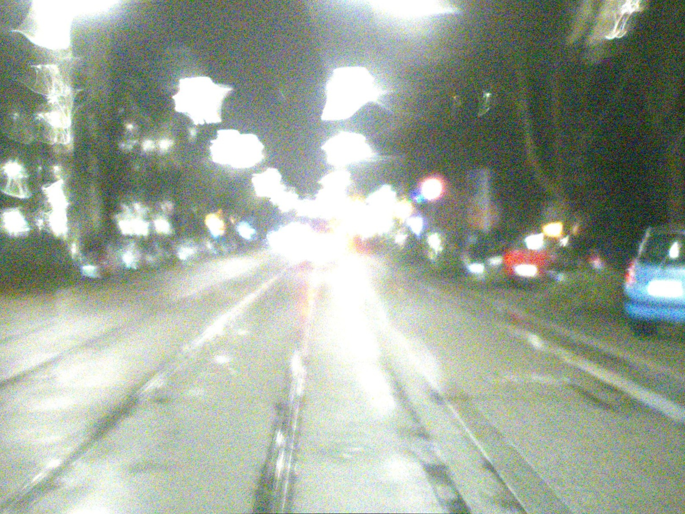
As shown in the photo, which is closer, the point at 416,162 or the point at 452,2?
the point at 452,2

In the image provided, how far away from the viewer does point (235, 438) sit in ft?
35.7

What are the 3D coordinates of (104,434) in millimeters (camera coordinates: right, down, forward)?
(-1820, 1353, 11222)

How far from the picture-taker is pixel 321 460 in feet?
32.7

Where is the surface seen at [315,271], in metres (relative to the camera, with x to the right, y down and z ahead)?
(-1.24, 0.68, 68.46)

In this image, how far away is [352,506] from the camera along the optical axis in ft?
27.3

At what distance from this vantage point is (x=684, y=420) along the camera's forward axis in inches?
469

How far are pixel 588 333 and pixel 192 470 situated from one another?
12562 mm

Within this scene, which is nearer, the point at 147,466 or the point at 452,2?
the point at 147,466

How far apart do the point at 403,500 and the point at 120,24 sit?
151 ft

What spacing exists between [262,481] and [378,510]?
3.67 feet

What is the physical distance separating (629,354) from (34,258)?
32937mm

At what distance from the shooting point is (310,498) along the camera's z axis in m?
8.74

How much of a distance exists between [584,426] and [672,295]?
8852 millimetres

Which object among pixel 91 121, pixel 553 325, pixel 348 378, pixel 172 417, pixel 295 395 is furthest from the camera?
pixel 91 121

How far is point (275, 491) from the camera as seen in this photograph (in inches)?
340

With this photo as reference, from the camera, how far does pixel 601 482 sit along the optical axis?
9.08 metres

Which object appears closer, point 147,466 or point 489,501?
point 489,501

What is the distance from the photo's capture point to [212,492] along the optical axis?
28.3 ft

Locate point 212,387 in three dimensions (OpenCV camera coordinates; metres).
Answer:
(-1.28, 1.29, 14.50)

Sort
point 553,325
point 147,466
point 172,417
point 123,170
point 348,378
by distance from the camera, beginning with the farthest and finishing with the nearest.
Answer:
1. point 123,170
2. point 553,325
3. point 348,378
4. point 172,417
5. point 147,466

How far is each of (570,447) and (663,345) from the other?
10.0 meters

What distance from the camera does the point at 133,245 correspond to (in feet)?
228
